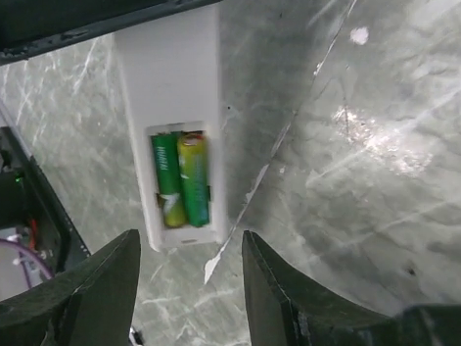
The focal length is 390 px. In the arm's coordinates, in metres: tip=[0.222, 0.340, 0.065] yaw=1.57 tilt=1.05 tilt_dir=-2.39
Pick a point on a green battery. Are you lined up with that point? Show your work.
Green battery: pixel (191, 144)
Going straight down, the gripper lands at: (273, 218)
Gap right in the image: about -0.004 m
Gap up in the image: about 0.036 m
Image right, in the arm's axes = (cos(yaw), sin(yaw)) = (cos(1.57), sin(1.57)) = (0.001, 1.000)
Image up, in the arm's axes = (-sin(yaw), cos(yaw)) = (-1.000, 0.001)
Move = gap right * image right + gap up * image up = -0.004 * (0.001, 1.000) + 0.036 * (-1.000, 0.001) = (-0.036, -0.004) m
Target = tip + move = (0.222, 0.340) + (-0.036, -0.004) = (0.186, 0.336) m
Length of the move = sqrt((-0.036)^2 + (-0.004)^2) = 0.036 m
Lined up (within 0.02 m)? 0.036 >= 0.02, so no
